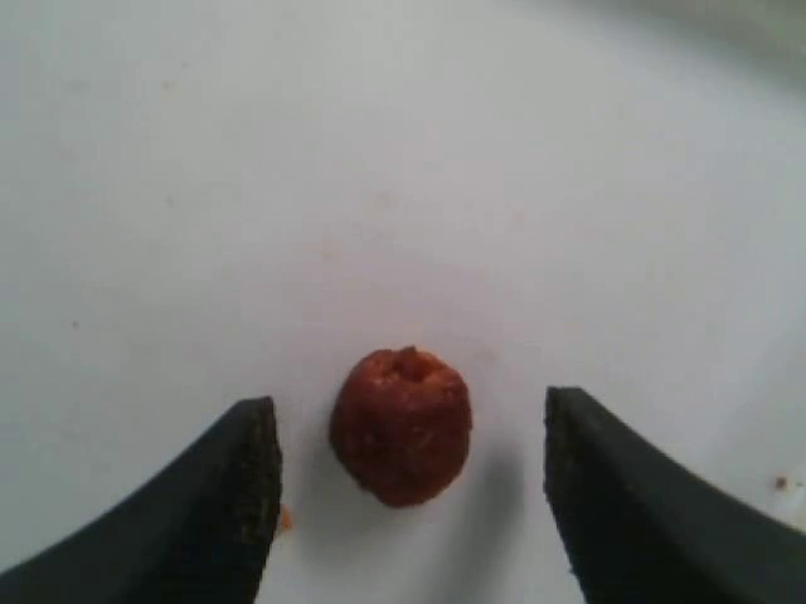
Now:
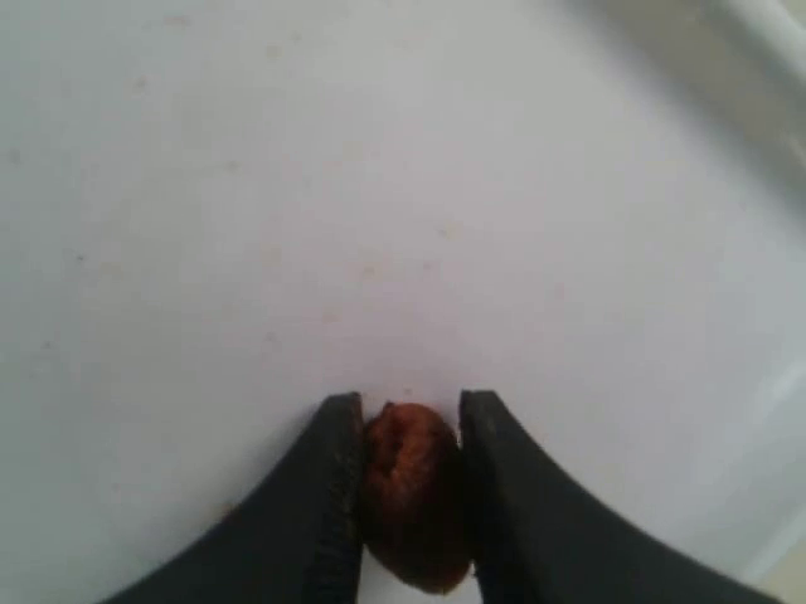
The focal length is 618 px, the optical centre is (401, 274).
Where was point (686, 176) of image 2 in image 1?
[609, 71]
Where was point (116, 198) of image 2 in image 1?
[87, 262]
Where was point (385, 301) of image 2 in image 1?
[356, 282]
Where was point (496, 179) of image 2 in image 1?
[420, 136]
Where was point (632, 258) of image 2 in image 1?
[582, 168]
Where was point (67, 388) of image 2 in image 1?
[105, 439]
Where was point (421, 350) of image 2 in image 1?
[405, 317]
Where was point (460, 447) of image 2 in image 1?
on the gripper
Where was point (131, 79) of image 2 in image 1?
[63, 155]
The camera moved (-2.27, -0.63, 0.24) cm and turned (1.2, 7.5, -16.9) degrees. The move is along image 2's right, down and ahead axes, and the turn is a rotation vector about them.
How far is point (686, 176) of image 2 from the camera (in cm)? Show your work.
In image 1: (609, 71)
Lens distortion: small
Corrected for the turn = (609, 71) rotated by (-1.2, -7.5, 16.9) degrees = (568, 147)
Parallax in x = 568 − 686 = -118 px
Pixels from centre = 568 − 401 = 167 px
Depth = (focal length × move right − pixels from centre × move ahead) / parallax = (618 × (-2.27) − 167 × 0.24) / (-118) = (-1402.86 − 40.08) / (-118) = -1442.94 / (-118) = 12.2 cm
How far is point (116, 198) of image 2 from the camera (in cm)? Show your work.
In image 1: (87, 262)
Lens distortion: small
Corrected for the turn = (87, 262) rotated by (-1.2, -7.5, 16.9) degrees = (-4, 164)
Parallax in x = -4 − 116 = -120 px
Pixels from centre = -4 − 401 = -405 px
Depth = (focal length × move right − pixels from centre × move ahead) / parallax = (618 × (-2.27) − (-405) × 0.24) / (-120) = (-1402.86 − (-97.2)) / (-120) = -1305.66 / (-120) = 10.9 cm
